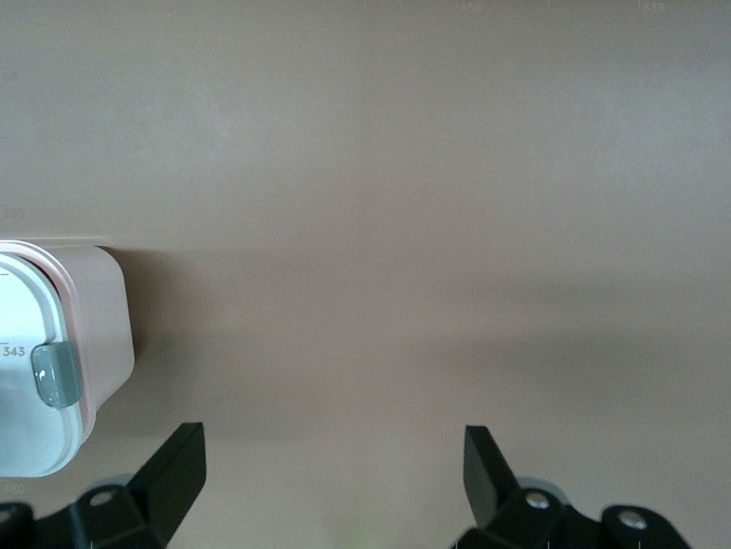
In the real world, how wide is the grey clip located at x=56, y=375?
I'd estimate 43 millimetres.
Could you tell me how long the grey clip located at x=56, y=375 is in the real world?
I'd say 68 millimetres.
